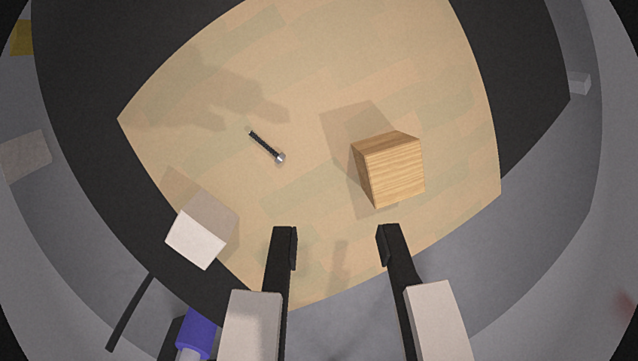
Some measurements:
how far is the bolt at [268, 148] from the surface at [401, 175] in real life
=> Roughly 11.6 cm.
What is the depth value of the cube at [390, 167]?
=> Roughly 15.7 cm.
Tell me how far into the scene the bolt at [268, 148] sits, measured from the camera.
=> Roughly 18.5 cm.
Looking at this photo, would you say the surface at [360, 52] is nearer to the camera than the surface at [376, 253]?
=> Yep.
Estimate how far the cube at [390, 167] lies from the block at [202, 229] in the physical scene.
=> Roughly 16.4 cm.
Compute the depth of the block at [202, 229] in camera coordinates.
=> Roughly 16.2 cm.
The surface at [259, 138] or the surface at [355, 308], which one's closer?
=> The surface at [259, 138].
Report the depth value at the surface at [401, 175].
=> Roughly 16.1 cm.
